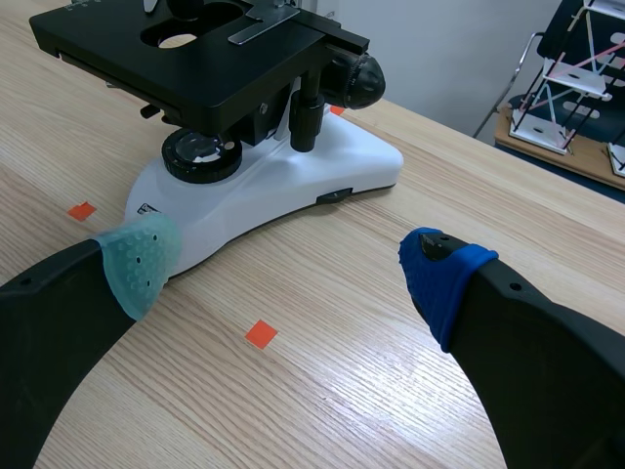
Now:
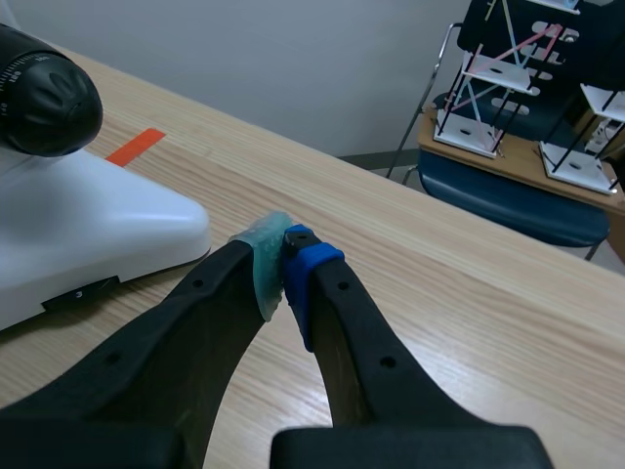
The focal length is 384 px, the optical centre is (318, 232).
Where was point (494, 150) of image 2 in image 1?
[565, 148]
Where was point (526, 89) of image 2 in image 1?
[602, 94]
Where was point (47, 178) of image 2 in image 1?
[321, 125]
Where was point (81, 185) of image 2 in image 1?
[337, 131]
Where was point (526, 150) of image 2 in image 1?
[595, 150]
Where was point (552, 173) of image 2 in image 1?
[618, 171]
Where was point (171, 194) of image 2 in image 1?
[383, 142]
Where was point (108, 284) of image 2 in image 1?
[346, 193]
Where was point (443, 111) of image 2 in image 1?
[519, 111]
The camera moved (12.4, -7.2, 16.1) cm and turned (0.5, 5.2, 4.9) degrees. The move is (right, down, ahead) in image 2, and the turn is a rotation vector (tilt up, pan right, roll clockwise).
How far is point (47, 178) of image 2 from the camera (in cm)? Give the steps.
Match in image 1: (321, 125)
Lens distortion: small
Corrected for the turn = (321, 125) rotated by (-0.5, -5.2, -4.9) degrees = (277, 130)
Disparity in x = 277 - 47 = 230 px
Pixels from centre = 277 - 318 = -41 px
Depth = (focal length · move right - pixels from centre · move ahead) / disparity = (384 · 12.4 - (-41) · 16.1) / 230 = (4761.6 - (-660.1)) / 230 = 5421.7 / 230 = 23.6 cm
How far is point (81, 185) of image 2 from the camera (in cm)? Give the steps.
Match in image 1: (337, 131)
Lens distortion: small
Corrected for the turn = (337, 131) rotated by (-0.5, -5.2, -4.9) degrees = (294, 135)
Disparity in x = 294 - 81 = 213 px
Pixels from centre = 294 - 318 = -24 px
Depth = (focal length · move right - pixels from centre · move ahead) / disparity = (384 · 12.4 - (-24) · 16.1) / 213 = (4761.6 - (-386.4)) / 213 = 5148 / 213 = 24.2 cm
